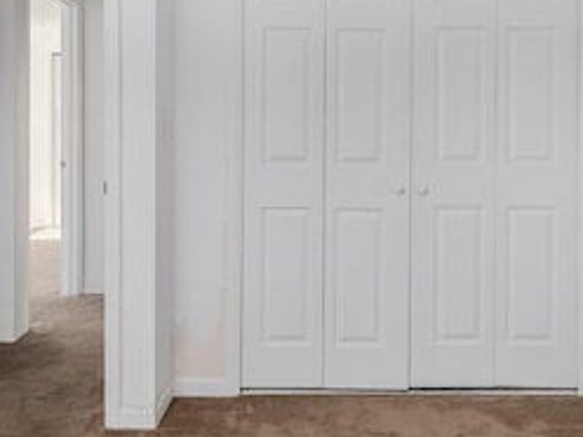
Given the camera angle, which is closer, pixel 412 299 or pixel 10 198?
pixel 412 299

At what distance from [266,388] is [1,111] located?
220 centimetres

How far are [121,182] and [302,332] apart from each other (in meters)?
1.09

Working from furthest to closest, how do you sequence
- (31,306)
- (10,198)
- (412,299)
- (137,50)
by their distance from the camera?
(31,306)
(10,198)
(412,299)
(137,50)

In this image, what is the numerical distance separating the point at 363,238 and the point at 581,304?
1.05 meters

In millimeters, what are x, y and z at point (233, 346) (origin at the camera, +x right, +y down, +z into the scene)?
(-258, 568, 3169)

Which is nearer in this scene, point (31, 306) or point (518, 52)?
point (518, 52)

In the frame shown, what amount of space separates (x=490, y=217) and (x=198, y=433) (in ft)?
5.19

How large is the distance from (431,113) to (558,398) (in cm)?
142

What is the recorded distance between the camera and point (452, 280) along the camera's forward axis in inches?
124

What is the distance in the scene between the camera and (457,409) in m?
3.03

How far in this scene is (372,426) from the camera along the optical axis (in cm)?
287

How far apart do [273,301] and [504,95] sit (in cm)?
144

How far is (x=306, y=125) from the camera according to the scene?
305 cm

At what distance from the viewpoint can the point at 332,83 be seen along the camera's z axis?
3019 millimetres

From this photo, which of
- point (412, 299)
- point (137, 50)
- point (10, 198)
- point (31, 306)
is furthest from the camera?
point (31, 306)

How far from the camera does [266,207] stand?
3.12 meters

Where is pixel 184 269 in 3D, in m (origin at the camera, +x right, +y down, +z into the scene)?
(-0.49, 0.22, 3.14)

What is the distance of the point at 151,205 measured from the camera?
278 cm

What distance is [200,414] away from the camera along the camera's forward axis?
300 centimetres

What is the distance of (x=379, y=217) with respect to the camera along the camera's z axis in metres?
3.11

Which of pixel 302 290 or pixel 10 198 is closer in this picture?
pixel 302 290

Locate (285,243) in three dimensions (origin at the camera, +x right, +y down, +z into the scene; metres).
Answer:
(-0.02, 0.10, 3.14)
